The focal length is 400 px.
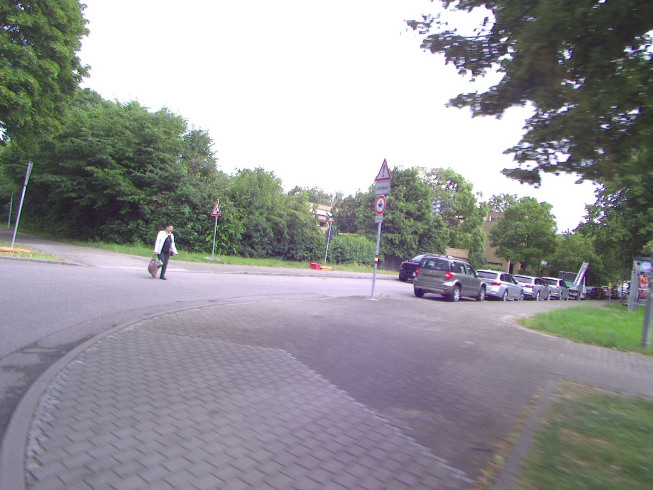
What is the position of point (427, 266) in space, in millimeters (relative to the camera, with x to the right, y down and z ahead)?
(4123, 846, 16201)

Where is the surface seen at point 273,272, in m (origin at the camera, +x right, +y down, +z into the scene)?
(-2.43, 1.22, 18.60)

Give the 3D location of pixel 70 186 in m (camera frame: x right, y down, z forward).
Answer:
(-12.53, -2.75, 20.63)

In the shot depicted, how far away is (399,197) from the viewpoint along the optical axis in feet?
120

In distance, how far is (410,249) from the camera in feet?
123

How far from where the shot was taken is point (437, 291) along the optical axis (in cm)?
1510

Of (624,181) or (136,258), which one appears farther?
(136,258)

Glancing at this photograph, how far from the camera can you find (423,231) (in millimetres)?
38117

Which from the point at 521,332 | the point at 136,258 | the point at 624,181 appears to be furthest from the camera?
the point at 136,258

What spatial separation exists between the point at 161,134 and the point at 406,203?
22.2 meters

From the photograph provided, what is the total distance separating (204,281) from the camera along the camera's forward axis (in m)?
13.2

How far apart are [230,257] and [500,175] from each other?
59.9ft

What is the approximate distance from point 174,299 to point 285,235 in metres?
16.8

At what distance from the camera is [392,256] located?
38.0 meters

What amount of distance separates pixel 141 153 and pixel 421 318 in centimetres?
2296

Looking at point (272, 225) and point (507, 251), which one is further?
point (507, 251)

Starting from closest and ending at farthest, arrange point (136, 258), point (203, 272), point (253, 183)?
point (203, 272) → point (136, 258) → point (253, 183)

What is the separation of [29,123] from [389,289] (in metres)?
15.1

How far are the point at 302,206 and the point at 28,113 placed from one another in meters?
15.4

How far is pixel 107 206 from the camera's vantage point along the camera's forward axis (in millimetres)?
23452

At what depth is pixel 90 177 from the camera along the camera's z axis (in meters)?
23.4

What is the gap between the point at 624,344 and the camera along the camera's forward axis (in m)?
7.52

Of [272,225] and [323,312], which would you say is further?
[272,225]
